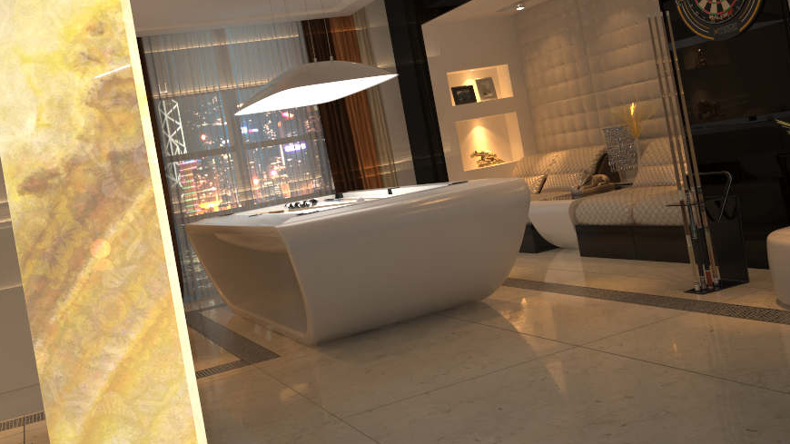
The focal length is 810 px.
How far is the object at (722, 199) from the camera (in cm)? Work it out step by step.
Opposite edges: (715, 171), (717, 222)
True size ≈ 29.6 cm
Apparent size = √((717 − 715)² + (222 − 171)²) = 51 px
Depth = focal length × true size ÷ apparent size = 810 × 29.6 ÷ 51 = 470.1 cm
